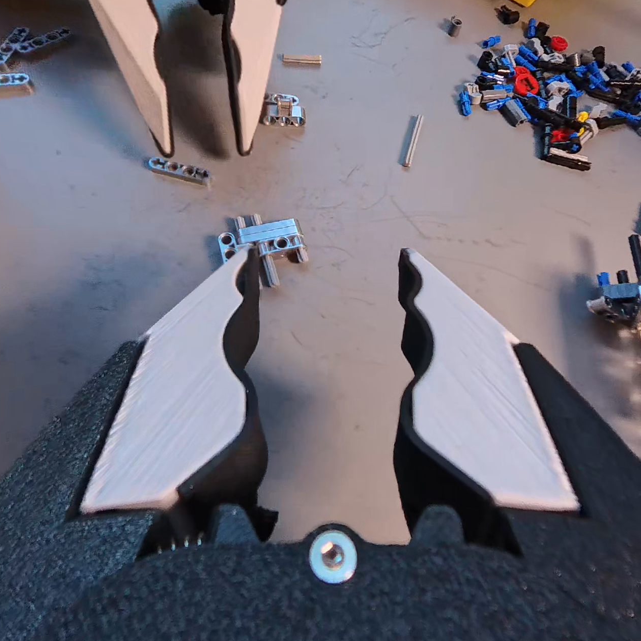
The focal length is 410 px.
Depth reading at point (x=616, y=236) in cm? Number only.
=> 21.9
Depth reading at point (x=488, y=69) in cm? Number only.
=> 25.4
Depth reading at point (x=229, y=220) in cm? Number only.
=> 20.0
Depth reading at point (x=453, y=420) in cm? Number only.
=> 7.5
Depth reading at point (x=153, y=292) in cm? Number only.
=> 18.3
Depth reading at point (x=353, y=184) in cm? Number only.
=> 21.5
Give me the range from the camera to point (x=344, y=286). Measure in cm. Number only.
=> 19.3
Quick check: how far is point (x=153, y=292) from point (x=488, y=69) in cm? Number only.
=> 25.0
